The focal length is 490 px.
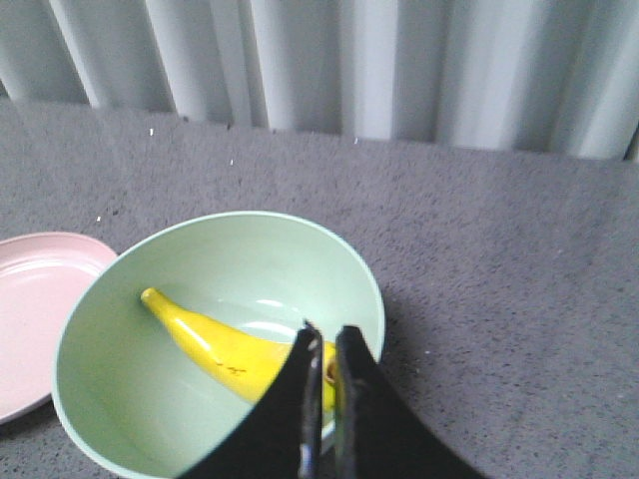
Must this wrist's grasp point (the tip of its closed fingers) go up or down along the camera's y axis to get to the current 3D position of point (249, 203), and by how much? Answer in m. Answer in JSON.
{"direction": "up", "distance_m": 0.060}

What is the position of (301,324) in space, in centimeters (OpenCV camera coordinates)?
(-1.7, 7.5, 38.2)

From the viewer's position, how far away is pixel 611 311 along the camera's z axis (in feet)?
1.310

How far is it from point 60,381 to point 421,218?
0.345m

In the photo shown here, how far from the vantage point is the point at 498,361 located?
14.59 inches

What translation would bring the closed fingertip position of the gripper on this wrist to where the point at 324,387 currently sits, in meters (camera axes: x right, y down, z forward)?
(0.000, 0.053, 0.146)

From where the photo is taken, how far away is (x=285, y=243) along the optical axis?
0.370 meters

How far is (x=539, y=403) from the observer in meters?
0.344

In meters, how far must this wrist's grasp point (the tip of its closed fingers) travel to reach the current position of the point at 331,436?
0.150

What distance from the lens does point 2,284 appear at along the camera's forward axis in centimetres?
45.0

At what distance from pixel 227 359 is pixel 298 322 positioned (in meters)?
0.072

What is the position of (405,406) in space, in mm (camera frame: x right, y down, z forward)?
(14, 29, 81)

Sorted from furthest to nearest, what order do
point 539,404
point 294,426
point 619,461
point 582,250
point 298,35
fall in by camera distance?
point 298,35 → point 582,250 → point 539,404 → point 619,461 → point 294,426

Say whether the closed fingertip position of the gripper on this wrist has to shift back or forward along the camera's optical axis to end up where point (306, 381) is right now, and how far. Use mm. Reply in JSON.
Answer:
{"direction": "back", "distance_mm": 29}

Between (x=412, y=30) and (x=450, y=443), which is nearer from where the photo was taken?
(x=450, y=443)

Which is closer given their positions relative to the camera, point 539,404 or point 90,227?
point 539,404

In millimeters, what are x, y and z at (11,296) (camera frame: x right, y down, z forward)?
(-278, 60, 440)

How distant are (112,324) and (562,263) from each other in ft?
1.225

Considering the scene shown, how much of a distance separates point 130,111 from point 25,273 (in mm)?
310

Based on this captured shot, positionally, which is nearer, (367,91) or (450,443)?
(450,443)

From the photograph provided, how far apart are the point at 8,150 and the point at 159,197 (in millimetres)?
248

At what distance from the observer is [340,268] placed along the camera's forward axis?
343 mm

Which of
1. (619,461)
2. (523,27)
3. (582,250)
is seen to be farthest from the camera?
(523,27)

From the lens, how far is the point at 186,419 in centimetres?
32.8

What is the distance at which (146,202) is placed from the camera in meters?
0.537

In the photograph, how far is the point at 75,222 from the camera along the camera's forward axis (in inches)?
20.43

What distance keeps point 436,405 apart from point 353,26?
406 millimetres
